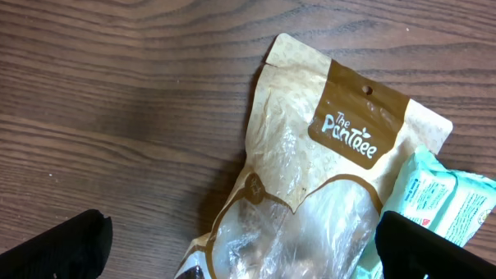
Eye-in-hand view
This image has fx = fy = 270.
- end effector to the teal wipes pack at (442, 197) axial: 7.2 cm.
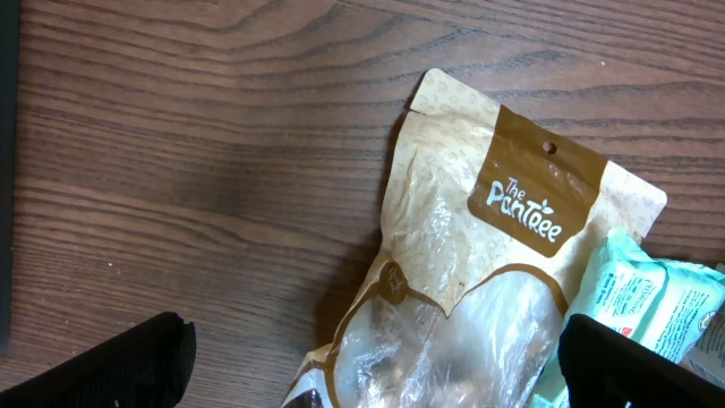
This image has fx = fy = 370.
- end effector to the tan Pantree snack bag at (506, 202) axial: 9.4 cm.
